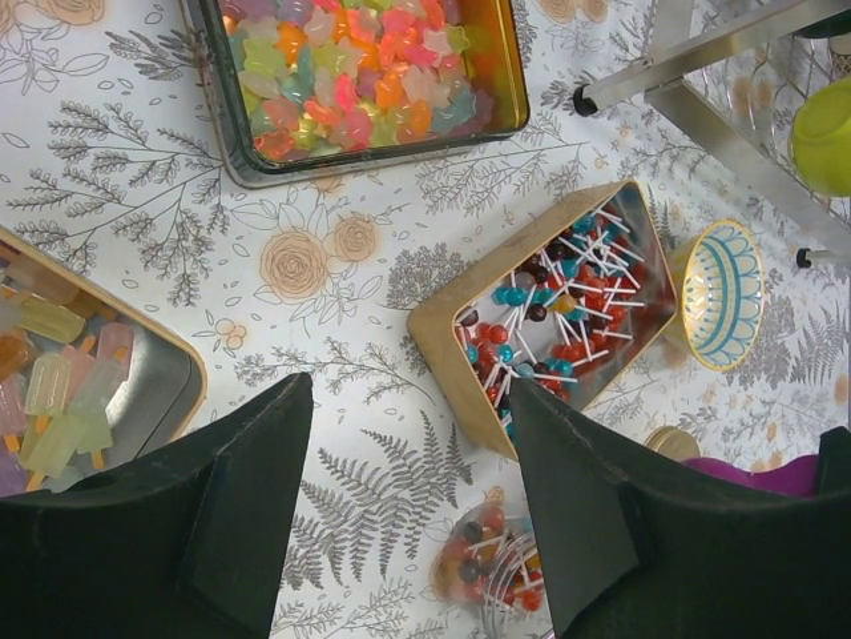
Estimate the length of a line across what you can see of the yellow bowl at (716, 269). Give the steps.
Actual span ≈ 11.9 cm
Edges: (710, 367), (720, 221)
Span in pixels = √((720 - 710)² + (367 - 221)²) = 146 px
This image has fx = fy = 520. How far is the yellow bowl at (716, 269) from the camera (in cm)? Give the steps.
Depth = focal length · actual span / span in pixels = 520 · 11.9 / 146 = 42.4 cm
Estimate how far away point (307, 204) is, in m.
0.299
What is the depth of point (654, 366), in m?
0.467
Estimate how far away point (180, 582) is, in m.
0.068
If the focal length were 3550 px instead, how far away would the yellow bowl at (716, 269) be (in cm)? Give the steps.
Depth = focal length · actual span / span in pixels = 3550 · 11.9 / 146 = 289.3 cm
